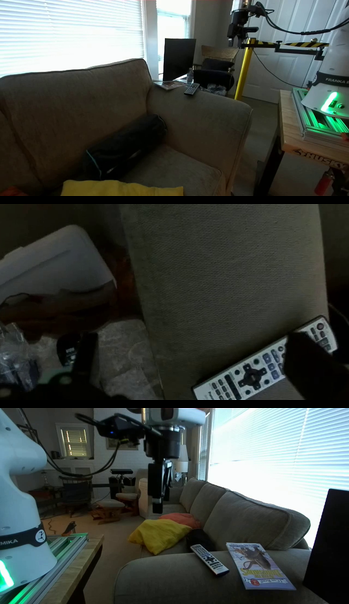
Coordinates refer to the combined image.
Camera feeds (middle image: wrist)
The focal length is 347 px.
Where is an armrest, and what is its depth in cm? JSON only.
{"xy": [226, 245], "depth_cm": 42.5}
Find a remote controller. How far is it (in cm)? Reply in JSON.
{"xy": [245, 378], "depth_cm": 46.0}
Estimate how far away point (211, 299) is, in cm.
44.5
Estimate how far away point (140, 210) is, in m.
0.443
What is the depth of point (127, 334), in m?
0.596
